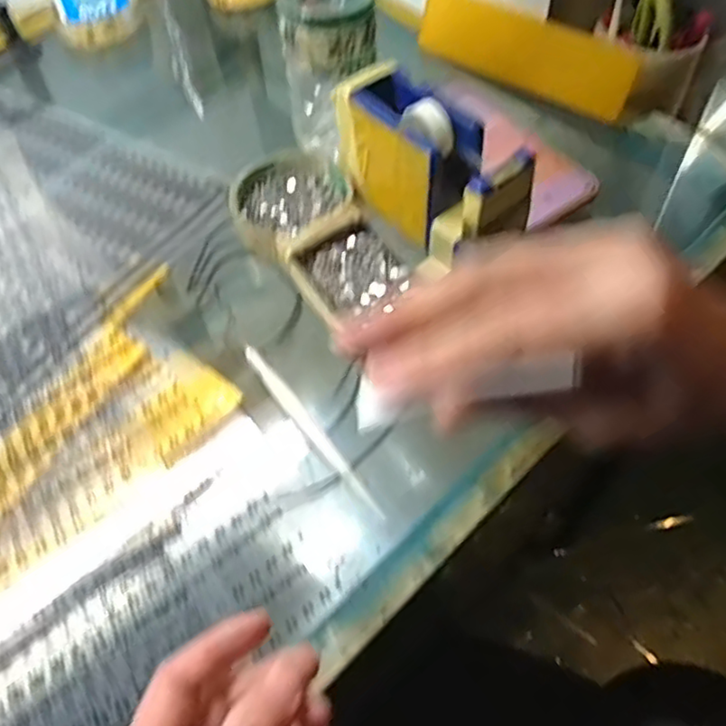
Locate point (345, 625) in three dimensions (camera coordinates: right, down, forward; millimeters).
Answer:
(-8, 127, 320)

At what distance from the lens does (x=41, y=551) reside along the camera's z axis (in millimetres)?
332

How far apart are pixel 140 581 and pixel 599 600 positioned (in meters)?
0.946

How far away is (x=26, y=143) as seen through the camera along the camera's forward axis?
0.525 metres

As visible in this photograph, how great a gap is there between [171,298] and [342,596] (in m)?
0.382

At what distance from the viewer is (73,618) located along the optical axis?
12.44 inches

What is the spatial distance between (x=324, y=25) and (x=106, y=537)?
1.058 feet

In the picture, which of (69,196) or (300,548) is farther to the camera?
(69,196)

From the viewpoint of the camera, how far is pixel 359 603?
1.067 feet

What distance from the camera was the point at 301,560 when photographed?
32.7cm

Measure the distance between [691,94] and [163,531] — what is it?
541 mm

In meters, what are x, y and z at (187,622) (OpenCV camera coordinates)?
(-0.083, 0.123, 0.315)

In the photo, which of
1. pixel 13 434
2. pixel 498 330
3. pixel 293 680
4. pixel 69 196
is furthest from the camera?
pixel 69 196

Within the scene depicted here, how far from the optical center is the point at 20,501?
34.8 cm

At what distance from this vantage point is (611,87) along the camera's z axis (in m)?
0.510

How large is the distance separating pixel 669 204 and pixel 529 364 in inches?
16.91

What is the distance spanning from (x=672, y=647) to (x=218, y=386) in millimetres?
977

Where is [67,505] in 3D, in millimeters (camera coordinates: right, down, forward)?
(-153, 74, 344)

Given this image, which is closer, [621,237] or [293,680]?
[621,237]

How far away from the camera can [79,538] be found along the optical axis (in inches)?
13.18

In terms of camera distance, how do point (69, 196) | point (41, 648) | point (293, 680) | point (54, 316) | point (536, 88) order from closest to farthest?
1. point (293, 680)
2. point (41, 648)
3. point (54, 316)
4. point (69, 196)
5. point (536, 88)

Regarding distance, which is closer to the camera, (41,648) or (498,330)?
(498,330)

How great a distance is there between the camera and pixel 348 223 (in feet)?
1.446
